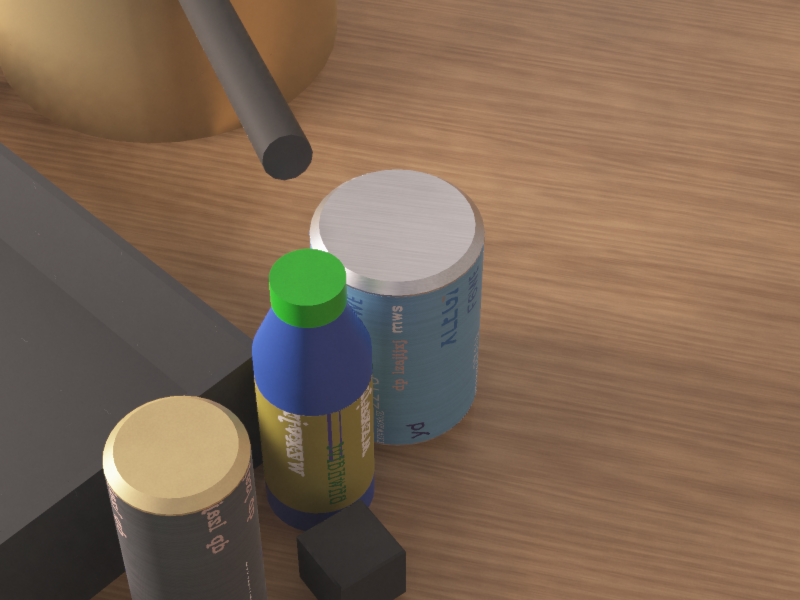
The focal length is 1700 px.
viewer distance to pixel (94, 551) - 70.5 cm
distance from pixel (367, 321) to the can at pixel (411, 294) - 2.6 cm
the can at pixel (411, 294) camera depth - 69.6 cm
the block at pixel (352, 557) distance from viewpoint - 69.9 cm
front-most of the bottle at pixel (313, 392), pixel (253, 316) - the bottle at pixel (313, 392)
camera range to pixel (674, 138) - 91.4 cm
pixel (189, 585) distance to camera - 63.0 cm
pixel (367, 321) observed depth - 71.1 cm
